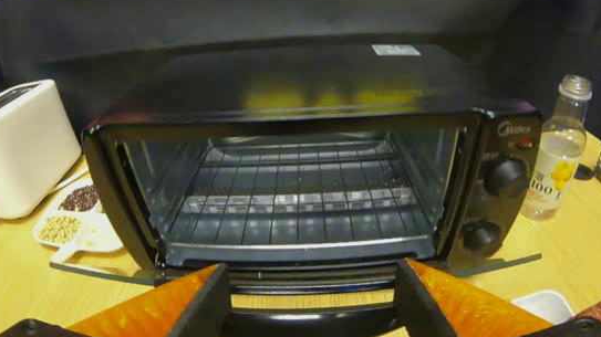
### I want to know how far the point at (380,284) is from the camera. No need to be exact.
about 29 centimetres

### I want to know how far the point at (351,234) is from the camera. No need to be exact.
about 31 centimetres

### I want to know how far the point at (456,120) is from the camera. No need to be exact.
about 20 centimetres

